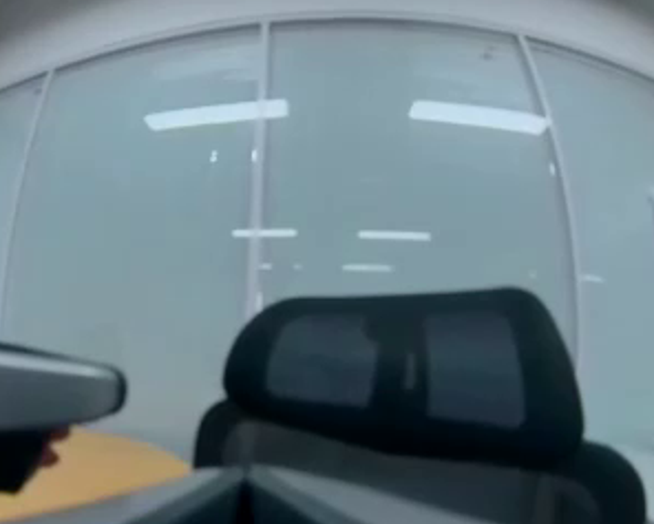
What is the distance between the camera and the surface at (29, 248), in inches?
Estimated at 38.9 in.
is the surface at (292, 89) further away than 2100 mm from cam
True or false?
False.
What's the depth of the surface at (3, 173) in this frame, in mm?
Looks like 1075 mm.
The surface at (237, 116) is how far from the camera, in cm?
115.7 cm, roughly.
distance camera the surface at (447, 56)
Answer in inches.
It's about 50.5 in away.
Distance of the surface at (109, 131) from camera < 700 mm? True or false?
False.
